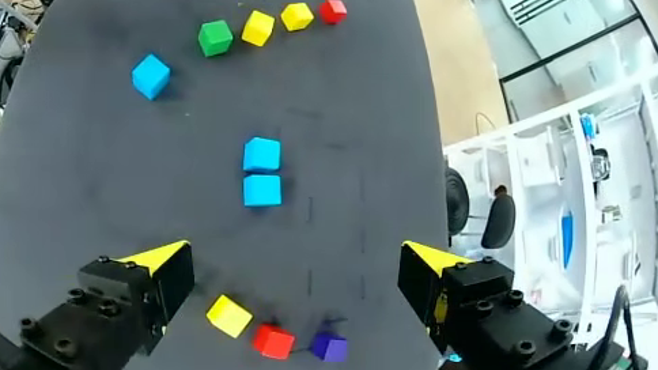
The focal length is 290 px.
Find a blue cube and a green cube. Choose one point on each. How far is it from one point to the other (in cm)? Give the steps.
Blue cube: pixel (263, 192), depth ~ 28.7 cm
Green cube: pixel (214, 36), depth ~ 30.2 cm
Difference in the image plane ~ 18.4 cm
Depth difference = 30.2 - 28.7 = 1.5 cm
Distance = sqrt(difference in the image plane**2 + depth difference**2) = sqrt(18.4**2 + 1.5**2) = 18.5 cm
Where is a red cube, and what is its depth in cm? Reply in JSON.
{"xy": [272, 342], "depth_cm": 24.2}
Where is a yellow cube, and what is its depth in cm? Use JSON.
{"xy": [226, 314], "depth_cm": 23.1}
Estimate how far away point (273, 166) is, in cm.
30.0
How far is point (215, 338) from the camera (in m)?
0.243
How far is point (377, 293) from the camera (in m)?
0.359
